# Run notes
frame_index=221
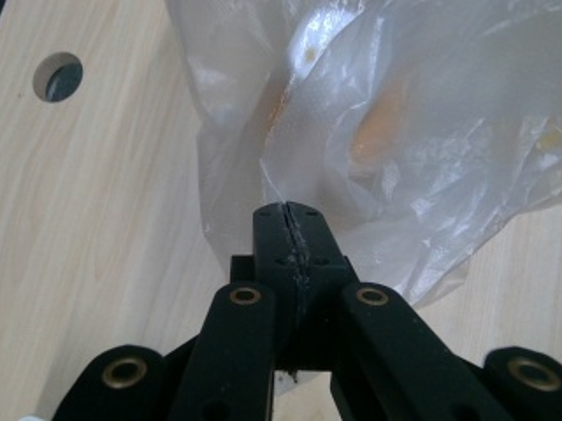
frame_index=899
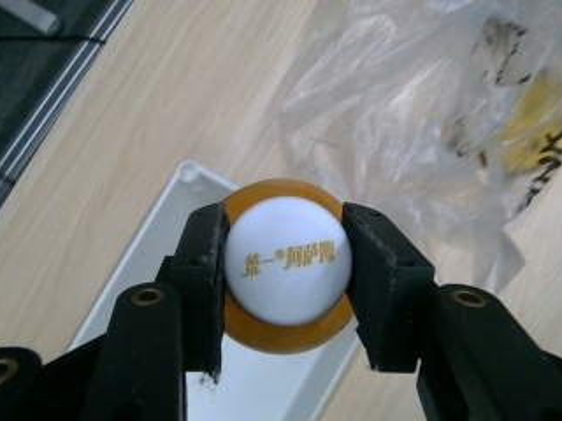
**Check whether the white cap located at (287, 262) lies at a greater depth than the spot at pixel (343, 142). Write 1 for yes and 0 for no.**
0

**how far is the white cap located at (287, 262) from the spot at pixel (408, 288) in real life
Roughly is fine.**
Approximately 0.03 m.

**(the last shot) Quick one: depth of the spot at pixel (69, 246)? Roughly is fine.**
Roughly 0.41 m from the viewpoint.

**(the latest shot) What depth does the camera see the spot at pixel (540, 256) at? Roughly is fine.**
0.37 m from the camera.

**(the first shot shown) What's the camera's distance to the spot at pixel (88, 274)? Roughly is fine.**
Depth: 0.29 m.

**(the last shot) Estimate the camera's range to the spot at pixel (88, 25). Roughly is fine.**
1.22 m, roughly.

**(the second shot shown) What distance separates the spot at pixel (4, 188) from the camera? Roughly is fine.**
Roughly 1.15 m.

